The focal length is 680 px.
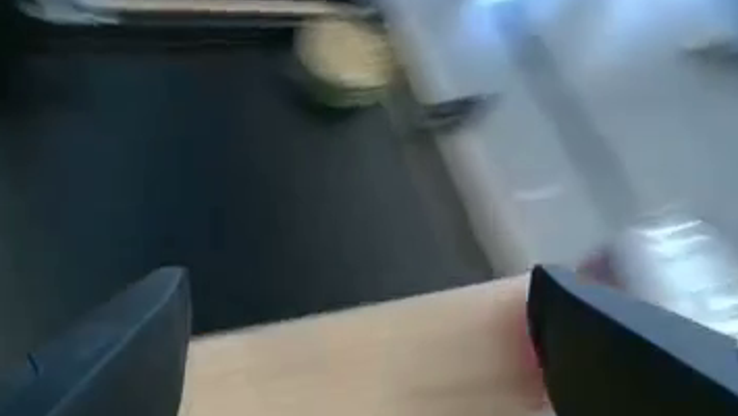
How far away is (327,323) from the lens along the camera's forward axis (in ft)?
1.145

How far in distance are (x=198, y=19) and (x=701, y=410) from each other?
0.585 m

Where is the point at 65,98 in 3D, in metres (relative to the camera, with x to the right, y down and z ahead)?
(-0.236, -0.084, 0.500)

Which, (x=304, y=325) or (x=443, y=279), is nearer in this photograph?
(x=304, y=325)

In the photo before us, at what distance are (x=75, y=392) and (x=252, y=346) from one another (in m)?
0.266

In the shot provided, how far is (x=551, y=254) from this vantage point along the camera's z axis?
1872mm

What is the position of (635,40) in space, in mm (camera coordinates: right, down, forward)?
(994, -633, 2616)

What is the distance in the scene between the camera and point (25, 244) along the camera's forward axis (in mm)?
434

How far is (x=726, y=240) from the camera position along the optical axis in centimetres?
221.8

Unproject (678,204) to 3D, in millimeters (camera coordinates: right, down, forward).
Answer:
(962, -13, 2213)

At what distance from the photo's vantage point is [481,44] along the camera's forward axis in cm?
221.7

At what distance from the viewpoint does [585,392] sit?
9.3cm

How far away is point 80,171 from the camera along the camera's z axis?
47.7 centimetres

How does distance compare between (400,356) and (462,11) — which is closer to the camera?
(400,356)

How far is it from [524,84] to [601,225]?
513 mm

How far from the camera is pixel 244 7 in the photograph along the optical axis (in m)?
0.625

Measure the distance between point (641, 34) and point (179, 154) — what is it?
2.517 meters

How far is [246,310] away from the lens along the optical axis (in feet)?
1.582

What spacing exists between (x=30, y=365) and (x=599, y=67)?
255.1cm

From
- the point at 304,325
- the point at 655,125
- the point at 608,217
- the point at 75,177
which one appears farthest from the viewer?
the point at 655,125

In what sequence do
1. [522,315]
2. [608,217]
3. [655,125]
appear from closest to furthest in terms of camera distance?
[522,315], [608,217], [655,125]

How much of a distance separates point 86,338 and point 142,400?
1.1 centimetres

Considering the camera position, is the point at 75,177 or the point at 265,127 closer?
the point at 75,177
